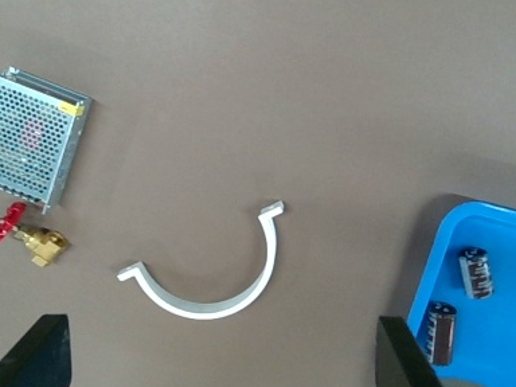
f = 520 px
Q1. the depth at the electrolytic capacitor at (473, 260)?
A1. 531 millimetres

Q2. With respect to the gripper, is the electrolytic capacitor at (473, 260) located on the left or on the right?
A2. Right

